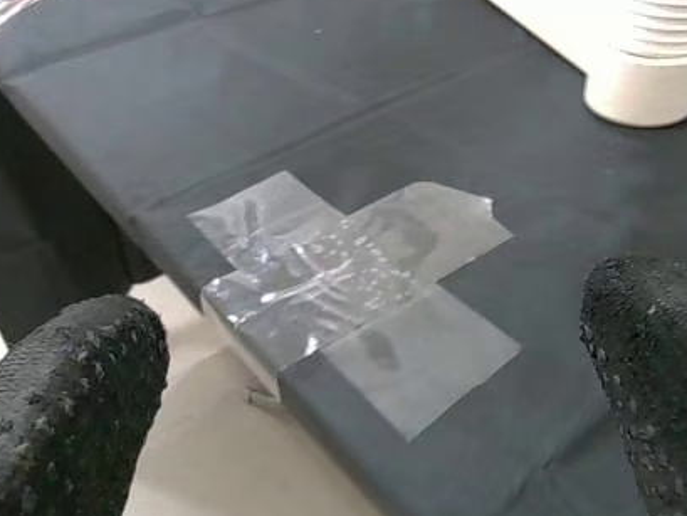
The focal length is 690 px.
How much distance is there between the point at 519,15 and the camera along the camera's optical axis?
0.400 meters

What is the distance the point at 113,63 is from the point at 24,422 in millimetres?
372

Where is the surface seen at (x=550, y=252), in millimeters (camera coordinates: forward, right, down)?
(244, 73, -2)

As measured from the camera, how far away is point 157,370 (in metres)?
0.099

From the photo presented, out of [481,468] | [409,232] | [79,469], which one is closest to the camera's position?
[79,469]

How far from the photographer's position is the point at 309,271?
0.809 ft

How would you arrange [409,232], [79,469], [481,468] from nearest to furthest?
[79,469]
[481,468]
[409,232]

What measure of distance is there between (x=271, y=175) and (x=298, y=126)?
4.2 cm

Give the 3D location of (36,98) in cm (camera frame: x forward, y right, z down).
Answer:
(37.1, -16.9, -8.8)

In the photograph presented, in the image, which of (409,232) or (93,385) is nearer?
(93,385)

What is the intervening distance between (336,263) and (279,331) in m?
0.038

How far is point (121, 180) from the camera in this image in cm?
30.2

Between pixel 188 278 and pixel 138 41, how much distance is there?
23.2 centimetres

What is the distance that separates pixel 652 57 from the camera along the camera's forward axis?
0.958 ft

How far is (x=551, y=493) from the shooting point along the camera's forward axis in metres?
0.174

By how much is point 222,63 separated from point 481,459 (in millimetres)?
283

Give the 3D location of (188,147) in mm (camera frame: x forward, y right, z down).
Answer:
(319, -72, -52)

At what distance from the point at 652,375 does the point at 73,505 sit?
6.8cm

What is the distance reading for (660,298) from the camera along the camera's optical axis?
0.277ft

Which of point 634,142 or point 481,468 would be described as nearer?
point 481,468

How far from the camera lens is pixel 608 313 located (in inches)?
3.70

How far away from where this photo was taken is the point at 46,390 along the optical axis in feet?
0.232
